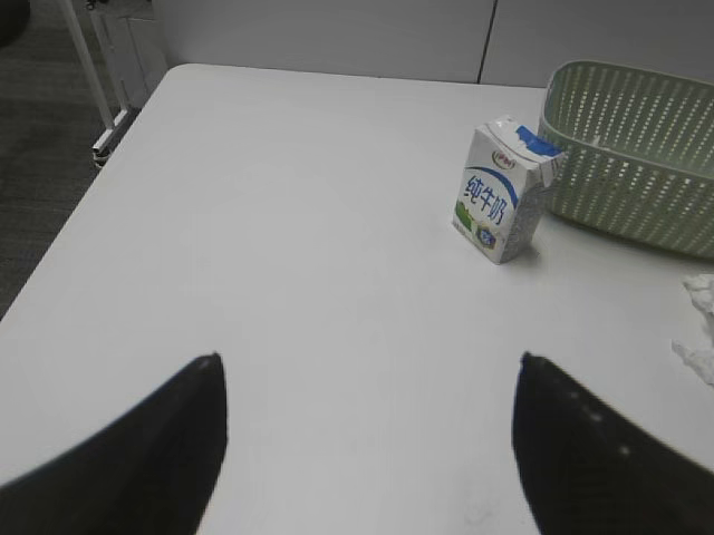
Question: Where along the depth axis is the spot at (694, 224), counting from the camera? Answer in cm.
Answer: About 45.7 centimetres.

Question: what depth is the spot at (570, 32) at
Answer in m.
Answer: About 0.666 metres.

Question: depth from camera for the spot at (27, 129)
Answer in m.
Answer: About 1.717 metres.

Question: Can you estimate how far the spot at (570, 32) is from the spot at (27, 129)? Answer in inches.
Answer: About 65.6 inches.

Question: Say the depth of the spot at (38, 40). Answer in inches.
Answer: About 83.7 inches.

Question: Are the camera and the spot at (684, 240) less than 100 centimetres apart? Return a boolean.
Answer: True

